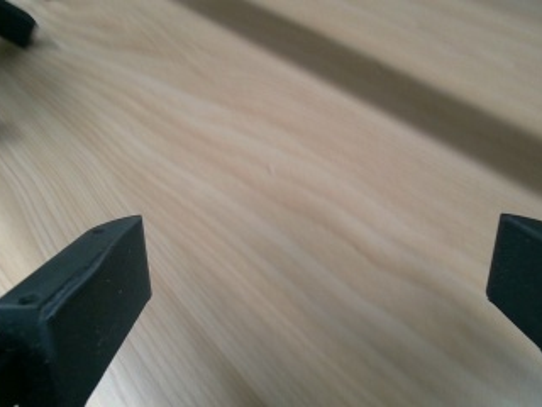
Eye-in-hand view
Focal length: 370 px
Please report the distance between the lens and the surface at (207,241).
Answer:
Its depth is about 16.7 cm.
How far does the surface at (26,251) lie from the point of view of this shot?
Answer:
The surface at (26,251) sits about 16.6 cm away.
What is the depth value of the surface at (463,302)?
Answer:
I'd say 14.7 cm.
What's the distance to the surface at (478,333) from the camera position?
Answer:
Approximately 13.9 cm.
